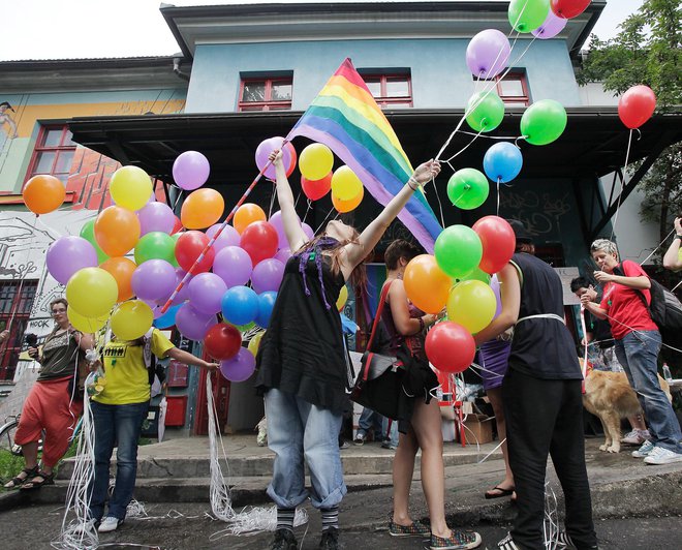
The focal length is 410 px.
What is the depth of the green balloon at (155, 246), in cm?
267.2
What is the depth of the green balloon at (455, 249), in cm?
194.3
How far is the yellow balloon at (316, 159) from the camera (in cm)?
316.4
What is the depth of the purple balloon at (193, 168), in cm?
310.4
